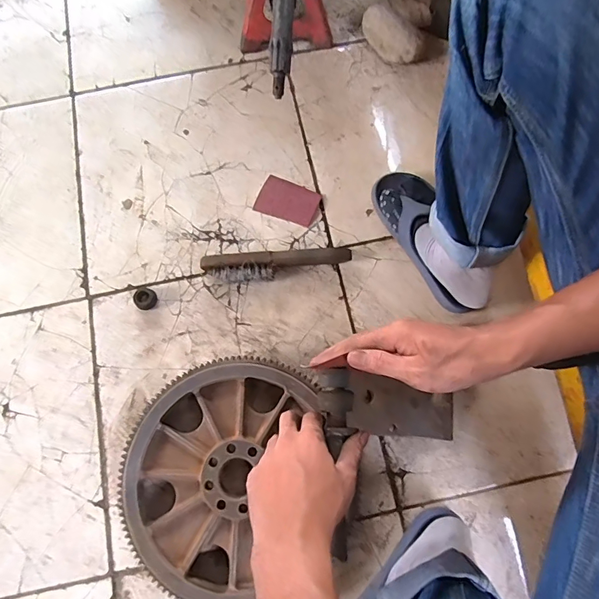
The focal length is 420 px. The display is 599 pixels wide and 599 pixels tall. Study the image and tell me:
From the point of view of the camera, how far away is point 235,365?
60.5 cm

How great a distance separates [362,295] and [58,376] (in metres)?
0.488

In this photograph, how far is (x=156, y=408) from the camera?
0.590m

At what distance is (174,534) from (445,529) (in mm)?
345

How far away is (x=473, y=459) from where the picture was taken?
60.7cm

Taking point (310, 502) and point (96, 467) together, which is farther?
point (96, 467)

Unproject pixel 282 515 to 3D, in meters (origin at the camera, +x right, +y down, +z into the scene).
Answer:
(-0.012, 0.153, 0.301)

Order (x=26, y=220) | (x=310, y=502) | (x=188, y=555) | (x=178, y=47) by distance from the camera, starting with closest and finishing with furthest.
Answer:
(x=310, y=502)
(x=188, y=555)
(x=26, y=220)
(x=178, y=47)

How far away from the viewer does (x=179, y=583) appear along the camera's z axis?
1.756 feet

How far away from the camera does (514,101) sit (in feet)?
1.077

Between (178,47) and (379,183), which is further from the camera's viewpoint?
(178,47)

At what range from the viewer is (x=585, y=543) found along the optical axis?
30.9cm

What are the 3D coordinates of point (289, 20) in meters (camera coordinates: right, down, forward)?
(-0.012, -0.338, 0.516)

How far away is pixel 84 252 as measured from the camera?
70.0 centimetres

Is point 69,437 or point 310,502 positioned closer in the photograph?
point 310,502

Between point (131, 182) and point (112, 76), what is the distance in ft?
0.743

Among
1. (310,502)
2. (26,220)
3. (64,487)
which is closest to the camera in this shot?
(310,502)

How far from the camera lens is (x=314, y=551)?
0.917ft

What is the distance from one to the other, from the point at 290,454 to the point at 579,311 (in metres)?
0.250

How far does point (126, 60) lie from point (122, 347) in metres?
0.545

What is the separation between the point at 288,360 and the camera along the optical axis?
0.651 meters

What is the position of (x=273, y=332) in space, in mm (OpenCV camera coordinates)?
(-41, 51, 667)

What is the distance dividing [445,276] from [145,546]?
543 millimetres
